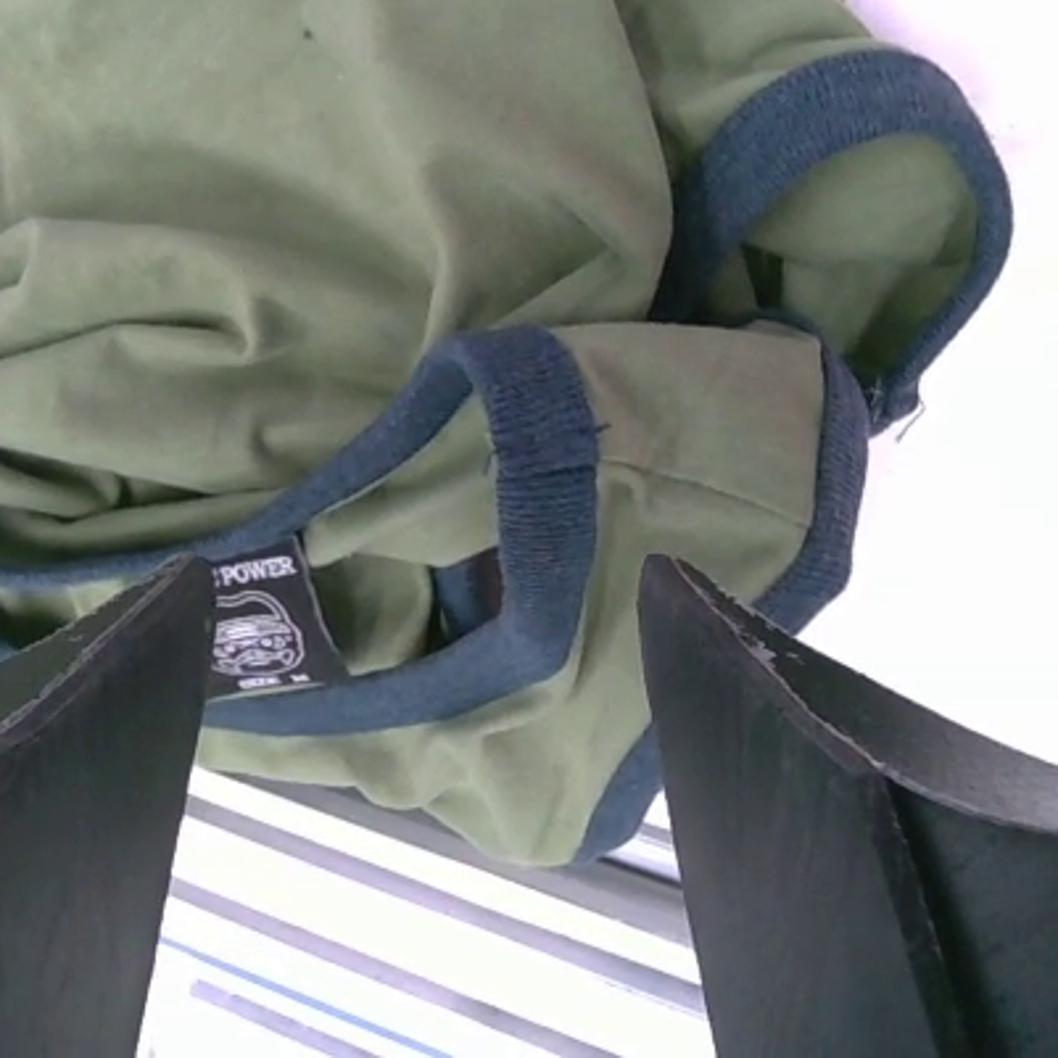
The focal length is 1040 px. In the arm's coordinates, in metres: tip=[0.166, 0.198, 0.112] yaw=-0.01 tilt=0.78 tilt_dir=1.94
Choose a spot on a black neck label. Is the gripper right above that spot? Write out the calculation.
Black neck label: at (273, 647)
Where the gripper would land: (477, 532)
Offset right in the image ≈ -0.061 m
Offset up in the image ≈ -0.043 m
Image right, in the arm's axes = (cos(yaw), sin(yaw)) = (cos(-0.01), sin(-0.01)) = (1.000, -0.010)
Image up, in the arm's axes = (-sin(yaw), cos(yaw)) = (0.010, 1.000)
Move = offset right × image right + offset up × image up = -0.061 × (1.000, -0.010) + (-0.043) × (0.010, 1.000) = (-0.061, -0.042) m
Target = tip + move = (0.166, 0.198) + (-0.061, -0.042) = (0.105, 0.156) m
Distance to move = √((-0.061)² + (-0.042)²) = 0.074 m
Lined up (within 0.02 m)? 0.074 ≥ 0.02, so no
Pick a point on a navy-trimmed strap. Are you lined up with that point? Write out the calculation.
Navy-trimmed strap: at (829, 106)
Where the gripper would land: (477, 532)
Offset right in the image ≈ 0.051 m
Offset up in the image ≈ 0.071 m
Image right, in the arm's axes = (cos(yaw), sin(yaw)) = (cos(-0.01), sin(-0.01)) = (1.000, -0.010)
Image up, in the arm's axes = (-sin(yaw), cos(yaw)) = (0.010, 1.000)
Move = offset right × image right + offset up × image up = 0.051 × (1.000, -0.010) + 0.071 × (0.010, 1.000) = (0.052, 0.070) m
Target = tip + move = (0.166, 0.198) + (0.052, 0.070) = (0.218, 0.268) m
Distance to move = √(0.052² + 0.070²) = 0.087 m
Lined up (within 0.02 m)? 0.087 ≥ 0.02, so no
